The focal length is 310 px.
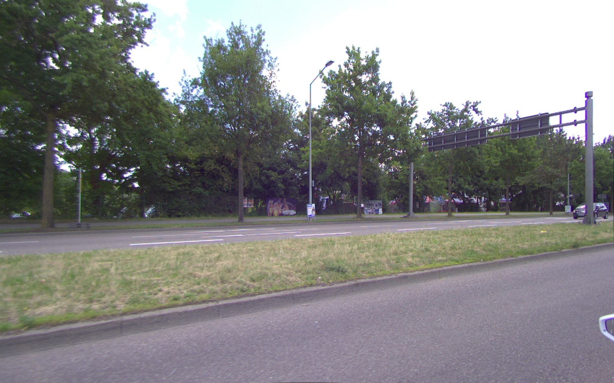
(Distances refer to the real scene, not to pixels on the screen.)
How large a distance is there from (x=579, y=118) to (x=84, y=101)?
2598cm

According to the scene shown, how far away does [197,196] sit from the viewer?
2549cm

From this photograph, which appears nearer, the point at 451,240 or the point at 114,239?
the point at 451,240

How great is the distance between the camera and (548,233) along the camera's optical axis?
1081 centimetres

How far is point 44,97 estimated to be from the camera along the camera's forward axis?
1484 cm

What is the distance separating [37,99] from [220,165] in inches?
479

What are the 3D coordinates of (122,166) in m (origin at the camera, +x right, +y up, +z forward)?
(-15.35, 2.13, 25.82)

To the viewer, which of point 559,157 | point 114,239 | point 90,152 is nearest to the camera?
point 114,239

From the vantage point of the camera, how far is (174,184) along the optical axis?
23.6 meters

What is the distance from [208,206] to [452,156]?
74.1 ft

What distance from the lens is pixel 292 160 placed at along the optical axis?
97.4 ft

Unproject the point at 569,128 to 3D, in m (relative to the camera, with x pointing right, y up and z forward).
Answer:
(32.64, 7.85, 39.57)

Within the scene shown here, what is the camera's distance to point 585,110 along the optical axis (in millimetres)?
17214

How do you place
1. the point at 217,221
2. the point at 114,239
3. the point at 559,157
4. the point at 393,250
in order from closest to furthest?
the point at 393,250, the point at 114,239, the point at 217,221, the point at 559,157

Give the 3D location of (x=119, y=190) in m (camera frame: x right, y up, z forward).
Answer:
(-13.41, 0.20, 22.27)

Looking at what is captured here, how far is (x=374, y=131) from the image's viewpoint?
23352 millimetres

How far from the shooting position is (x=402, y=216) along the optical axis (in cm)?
2497

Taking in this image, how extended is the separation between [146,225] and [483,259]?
15.2 m

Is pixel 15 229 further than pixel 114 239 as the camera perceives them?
Yes

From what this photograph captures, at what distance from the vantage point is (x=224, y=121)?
61.5 feet

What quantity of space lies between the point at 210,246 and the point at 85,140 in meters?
20.5

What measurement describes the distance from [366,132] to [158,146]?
1499 cm
